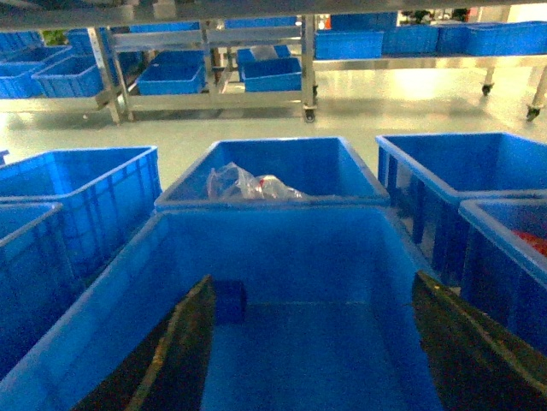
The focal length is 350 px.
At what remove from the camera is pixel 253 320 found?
0.495 m

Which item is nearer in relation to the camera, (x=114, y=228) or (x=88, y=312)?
(x=88, y=312)

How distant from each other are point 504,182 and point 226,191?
2.316ft

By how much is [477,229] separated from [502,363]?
421 millimetres

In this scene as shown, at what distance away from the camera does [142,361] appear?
6.8 cm

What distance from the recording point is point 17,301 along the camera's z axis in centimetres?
43.4

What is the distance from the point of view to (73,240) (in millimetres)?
574

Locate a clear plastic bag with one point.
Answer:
(249, 184)

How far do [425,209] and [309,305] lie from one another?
0.895 feet

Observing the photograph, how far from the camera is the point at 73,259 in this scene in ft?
1.883

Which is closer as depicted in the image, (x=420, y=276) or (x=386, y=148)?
(x=420, y=276)

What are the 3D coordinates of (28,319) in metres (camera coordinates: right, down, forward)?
(-0.330, 0.138, 0.450)

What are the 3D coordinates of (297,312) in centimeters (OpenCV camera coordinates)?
(2.4, 14.3, 50.6)

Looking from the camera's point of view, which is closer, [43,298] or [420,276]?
[420,276]

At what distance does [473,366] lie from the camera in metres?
0.074

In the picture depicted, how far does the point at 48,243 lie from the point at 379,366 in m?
0.482

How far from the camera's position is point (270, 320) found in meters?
0.494

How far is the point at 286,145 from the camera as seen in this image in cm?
91.1
